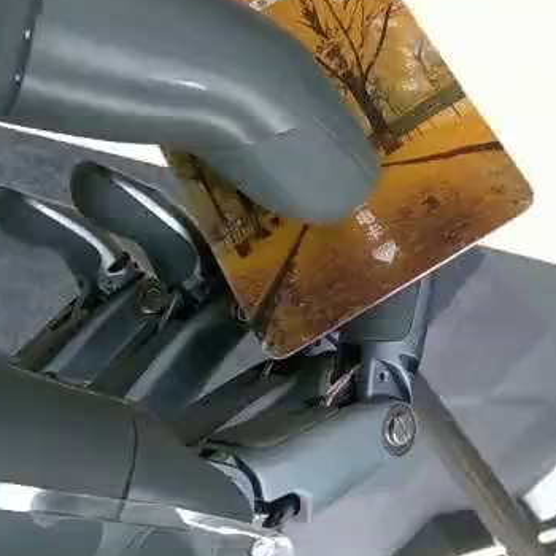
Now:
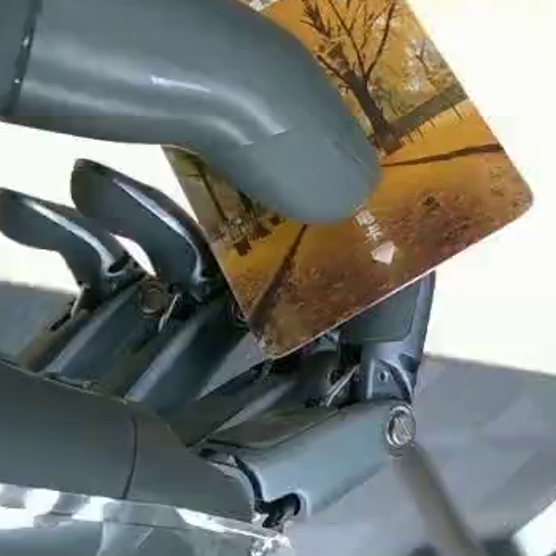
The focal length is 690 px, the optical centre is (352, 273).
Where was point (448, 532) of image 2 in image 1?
[477, 484]
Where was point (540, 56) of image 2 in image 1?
out of view
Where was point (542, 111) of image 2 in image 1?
out of view
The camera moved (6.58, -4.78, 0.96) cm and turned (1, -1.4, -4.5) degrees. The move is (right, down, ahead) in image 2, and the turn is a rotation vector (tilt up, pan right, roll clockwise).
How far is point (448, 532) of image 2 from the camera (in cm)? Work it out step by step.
Match in image 1: (477, 484)
Lens distortion: small
Corrected for the turn = (477, 484) rotated by (-1, 1.4, 4.5) degrees = (478, 508)
Parallax in x = 478 − 448 = 30 px
Pixels from centre = 478 − 352 = 126 px
Depth = (focal length × move right − pixels from centre × move ahead) / parallax = (690 × 6.58 − 126 × 0.96) / 30 = (4540.2 − 120.96) / 30 = 4419.24 / 30 = 147.3 cm
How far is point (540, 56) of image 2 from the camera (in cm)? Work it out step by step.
Match in image 1: out of view, so can't triangulate
Depth by eye ≈ 30.1 cm
